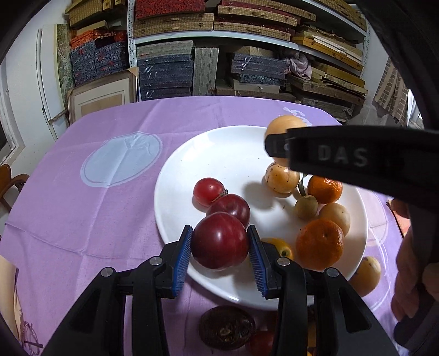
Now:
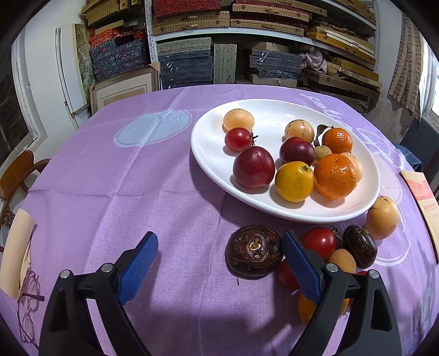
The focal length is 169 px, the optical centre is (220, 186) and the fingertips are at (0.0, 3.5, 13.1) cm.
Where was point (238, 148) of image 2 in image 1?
[208, 203]
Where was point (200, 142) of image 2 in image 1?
[163, 196]
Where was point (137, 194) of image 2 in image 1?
[106, 257]
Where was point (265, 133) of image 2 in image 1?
[243, 168]
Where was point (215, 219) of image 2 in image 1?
[186, 292]
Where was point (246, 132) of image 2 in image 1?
[217, 184]
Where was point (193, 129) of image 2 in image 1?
[159, 176]
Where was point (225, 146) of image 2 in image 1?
[194, 197]
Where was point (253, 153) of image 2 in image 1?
[221, 225]
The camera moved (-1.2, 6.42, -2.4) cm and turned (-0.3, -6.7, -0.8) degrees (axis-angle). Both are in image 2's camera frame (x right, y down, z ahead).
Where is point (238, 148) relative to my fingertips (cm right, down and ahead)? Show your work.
Match in image 1: (208, 203)
Lens distortion: small
Without the rotation = (208, 203) rotated by (0.3, 6.7, 0.8) degrees = (228, 202)
Disparity in y = 202 − 148 = 54 px
Pixels from centre = 202 − 186 = 16 px
Depth = (focal length × move down − pixels from centre × move ahead) ÷ disparity = (169 × 6.42 − 16 × (-2.4)) ÷ 54 = (1084.98 − (-38.4)) ÷ 54 = 1123.38 ÷ 54 = 20.8 cm
Right of the camera = (x − centre x) × depth ÷ focal length = (238 − 220) × 20.8 ÷ 169 = 2.2 cm
Down from the camera = (y − centre y) × depth ÷ focal length = (148 − 186) × 20.8 ÷ 169 = -4.7 cm
Offset = (right, down, depth) − fingertips = (2.2, -4.7, 20.8) − (0.0, 3.5, 13.1) = (2.2, -8.2, 7.7) cm
If I closed now, would that point be between the fingertips? no
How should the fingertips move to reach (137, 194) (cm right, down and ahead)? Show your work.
Match in image 1: (106, 257)
Lens distortion: too large to triangulate
Depth ≈ 18.0 cm
Right of the camera ≈ -9.6 cm
Down from the camera ≈ 0.9 cm
Offset = (right, down, depth) − fingertips = (-9.6, 0.9, 18.0) − (0.0, 3.5, 13.1) = (-9.6, -2.6, 4.9) cm
If I closed now, would that point be between the fingertips? no
